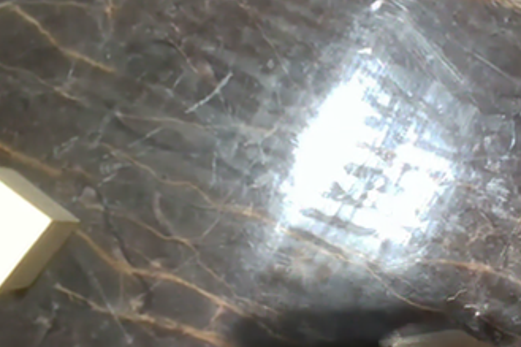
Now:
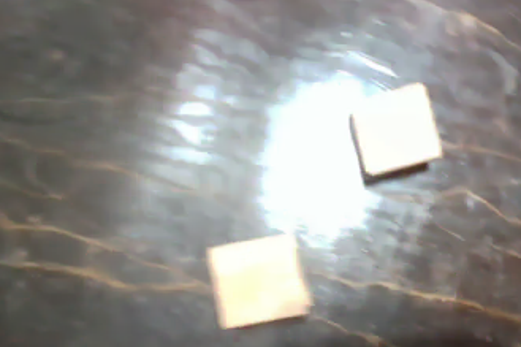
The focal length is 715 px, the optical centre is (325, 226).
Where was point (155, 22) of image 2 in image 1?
[327, 45]
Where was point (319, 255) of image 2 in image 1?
out of view
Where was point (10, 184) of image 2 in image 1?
[129, 218]
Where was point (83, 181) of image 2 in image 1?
[216, 225]
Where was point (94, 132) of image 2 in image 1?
[236, 168]
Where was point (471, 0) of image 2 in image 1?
out of view
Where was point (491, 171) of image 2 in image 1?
out of view
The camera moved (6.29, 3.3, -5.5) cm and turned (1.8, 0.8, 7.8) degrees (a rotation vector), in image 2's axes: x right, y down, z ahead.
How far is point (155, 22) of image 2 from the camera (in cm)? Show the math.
In image 1: (327, 45)
Lens distortion: small
With the camera's turn undone = (327, 45) rotated by (-1.8, -0.8, -7.8) degrees = (294, 71)
Shift in x = 294 - 155 = 139 px
Pixels from centre = 294 - 325 = -31 px
Depth = (focal length × move right - pixels from centre × move ahead) / shift = (715 × 6.29 - (-31) × (-5.5)) / 139 = (4497.35 - 170.5) / 139 = 4326.85 / 139 = 31.1 cm
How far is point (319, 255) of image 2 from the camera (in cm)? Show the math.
In image 1: out of view, so can't triangulate
Depth by eye ≈ 31.1 cm
